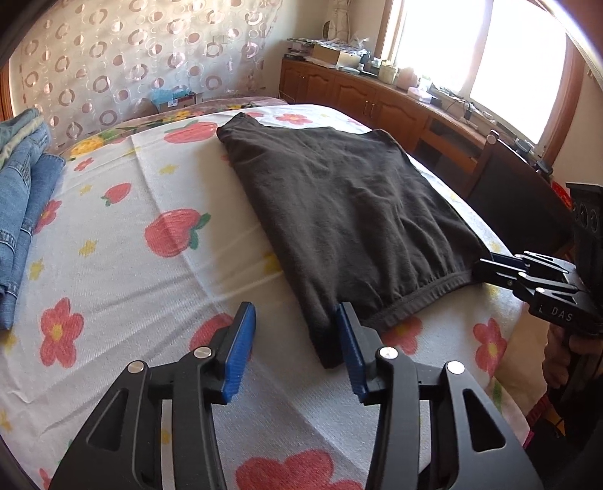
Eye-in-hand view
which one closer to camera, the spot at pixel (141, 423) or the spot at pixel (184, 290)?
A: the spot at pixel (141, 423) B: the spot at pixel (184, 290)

A

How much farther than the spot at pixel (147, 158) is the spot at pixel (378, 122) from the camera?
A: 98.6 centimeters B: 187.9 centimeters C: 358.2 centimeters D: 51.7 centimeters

A

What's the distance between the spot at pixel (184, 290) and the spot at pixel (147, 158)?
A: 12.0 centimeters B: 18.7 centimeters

B

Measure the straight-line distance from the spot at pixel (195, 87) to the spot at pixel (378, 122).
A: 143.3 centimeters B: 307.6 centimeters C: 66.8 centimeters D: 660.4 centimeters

A

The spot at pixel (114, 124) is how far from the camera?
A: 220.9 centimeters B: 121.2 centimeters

B

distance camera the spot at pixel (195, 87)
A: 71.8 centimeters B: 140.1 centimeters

B

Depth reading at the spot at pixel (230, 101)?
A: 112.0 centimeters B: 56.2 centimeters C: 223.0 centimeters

A

